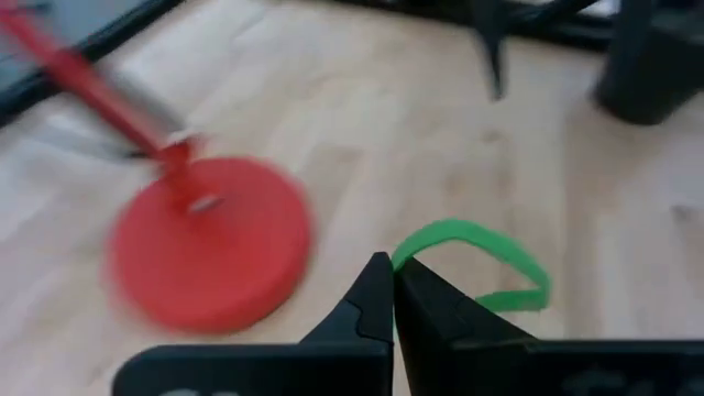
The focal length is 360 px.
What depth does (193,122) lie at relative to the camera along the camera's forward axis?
36.4 centimetres

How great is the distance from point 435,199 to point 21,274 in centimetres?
32.3

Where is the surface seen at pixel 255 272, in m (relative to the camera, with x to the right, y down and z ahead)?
(-0.066, 0.047, 0.237)

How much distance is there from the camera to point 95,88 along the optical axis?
193mm

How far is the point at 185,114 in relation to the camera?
371 millimetres

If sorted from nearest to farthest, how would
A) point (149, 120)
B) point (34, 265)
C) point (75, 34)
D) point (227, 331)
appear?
point (149, 120)
point (227, 331)
point (34, 265)
point (75, 34)

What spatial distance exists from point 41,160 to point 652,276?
53.3cm

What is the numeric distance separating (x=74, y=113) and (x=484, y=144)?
1.390 ft

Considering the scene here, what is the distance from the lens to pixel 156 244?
0.25m

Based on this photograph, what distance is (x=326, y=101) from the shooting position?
1.288ft

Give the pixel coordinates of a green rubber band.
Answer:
(475, 264)

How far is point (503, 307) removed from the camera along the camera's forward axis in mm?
255

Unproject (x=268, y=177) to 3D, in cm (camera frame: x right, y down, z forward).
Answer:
(-6.9, -2.0, 28.8)

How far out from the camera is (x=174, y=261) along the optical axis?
0.24 metres

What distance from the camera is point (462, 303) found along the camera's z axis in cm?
7.1

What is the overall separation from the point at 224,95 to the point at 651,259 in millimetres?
432

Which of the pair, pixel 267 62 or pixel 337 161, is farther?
pixel 267 62

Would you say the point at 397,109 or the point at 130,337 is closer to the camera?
the point at 130,337
